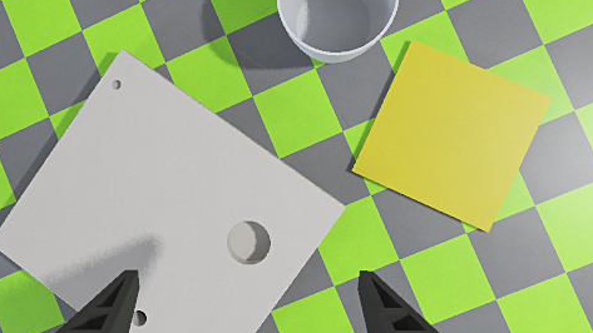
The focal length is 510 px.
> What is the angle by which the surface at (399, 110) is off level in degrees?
0°
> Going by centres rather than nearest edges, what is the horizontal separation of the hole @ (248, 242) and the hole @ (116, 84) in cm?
9.4 centimeters
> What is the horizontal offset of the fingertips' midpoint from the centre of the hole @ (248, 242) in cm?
1.4 centimeters
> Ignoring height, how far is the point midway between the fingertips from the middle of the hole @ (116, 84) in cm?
9.8 centimeters
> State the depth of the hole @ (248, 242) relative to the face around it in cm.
0.9 centimeters
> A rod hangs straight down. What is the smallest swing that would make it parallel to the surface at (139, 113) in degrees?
90°
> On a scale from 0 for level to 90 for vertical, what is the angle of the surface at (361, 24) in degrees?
0°
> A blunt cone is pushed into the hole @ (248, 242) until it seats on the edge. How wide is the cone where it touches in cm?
2.0 centimeters
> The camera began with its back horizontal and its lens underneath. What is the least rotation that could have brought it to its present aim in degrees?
2°
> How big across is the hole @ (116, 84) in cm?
0.4 centimeters
